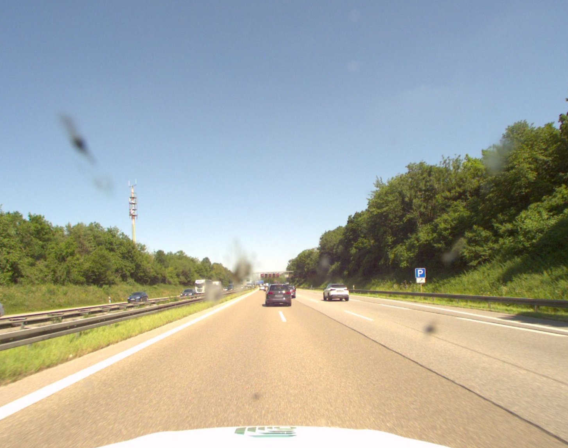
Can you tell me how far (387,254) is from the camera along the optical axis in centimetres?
6122

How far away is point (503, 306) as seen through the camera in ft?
68.4

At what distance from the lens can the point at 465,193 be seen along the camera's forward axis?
4797 centimetres

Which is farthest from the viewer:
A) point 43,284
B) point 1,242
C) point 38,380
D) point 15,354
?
point 43,284

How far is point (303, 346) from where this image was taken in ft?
29.5

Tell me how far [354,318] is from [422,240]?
3057 cm

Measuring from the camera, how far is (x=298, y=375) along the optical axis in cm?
601

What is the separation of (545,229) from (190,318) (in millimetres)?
26492

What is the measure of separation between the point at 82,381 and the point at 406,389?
4.98m

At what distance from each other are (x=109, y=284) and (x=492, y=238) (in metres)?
64.5

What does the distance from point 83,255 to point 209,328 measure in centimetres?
6901

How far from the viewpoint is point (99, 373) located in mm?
6150

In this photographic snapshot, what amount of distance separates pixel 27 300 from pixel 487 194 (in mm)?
50324

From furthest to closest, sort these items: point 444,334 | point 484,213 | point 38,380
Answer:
point 484,213 → point 444,334 → point 38,380

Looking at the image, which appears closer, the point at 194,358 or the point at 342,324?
the point at 194,358

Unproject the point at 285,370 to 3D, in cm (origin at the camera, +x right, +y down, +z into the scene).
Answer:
(2, 254, 639)

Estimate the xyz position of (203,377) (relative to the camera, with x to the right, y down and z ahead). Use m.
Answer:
(-1.35, 2.52, 5.95)

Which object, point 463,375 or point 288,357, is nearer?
point 463,375

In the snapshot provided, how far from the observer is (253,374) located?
6.16m

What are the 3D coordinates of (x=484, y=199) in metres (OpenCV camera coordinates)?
(18.99, -2.08, 38.52)

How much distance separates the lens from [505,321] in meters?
14.9

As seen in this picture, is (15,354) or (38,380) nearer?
(38,380)

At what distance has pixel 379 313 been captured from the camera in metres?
19.2
